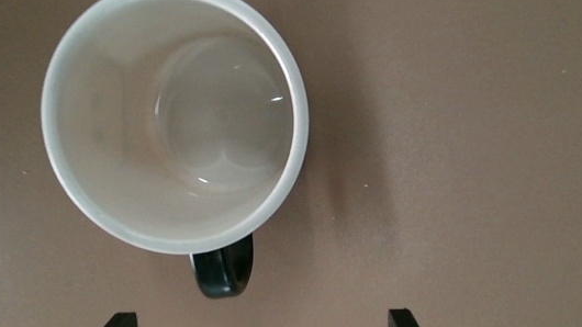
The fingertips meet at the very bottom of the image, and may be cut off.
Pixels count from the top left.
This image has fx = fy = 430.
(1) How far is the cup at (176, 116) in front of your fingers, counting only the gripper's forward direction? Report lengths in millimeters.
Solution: Around 80 mm forward.
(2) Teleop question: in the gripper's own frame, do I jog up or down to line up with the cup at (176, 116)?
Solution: The gripper should go up.
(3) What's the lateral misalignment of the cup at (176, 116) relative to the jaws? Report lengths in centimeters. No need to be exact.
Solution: Something like 5 cm left.
